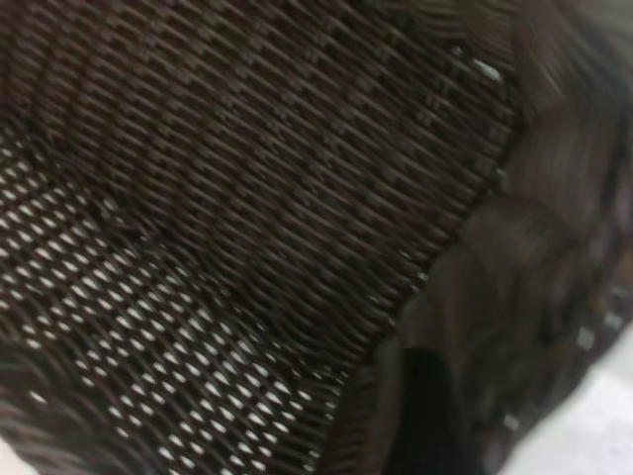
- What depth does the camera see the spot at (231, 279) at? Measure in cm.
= 26.2
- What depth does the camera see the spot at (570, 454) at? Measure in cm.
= 22.2
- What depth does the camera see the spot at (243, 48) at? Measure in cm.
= 24.2
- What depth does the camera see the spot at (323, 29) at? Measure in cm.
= 23.1
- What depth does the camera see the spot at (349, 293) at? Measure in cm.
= 24.4
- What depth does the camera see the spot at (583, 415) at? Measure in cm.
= 21.8
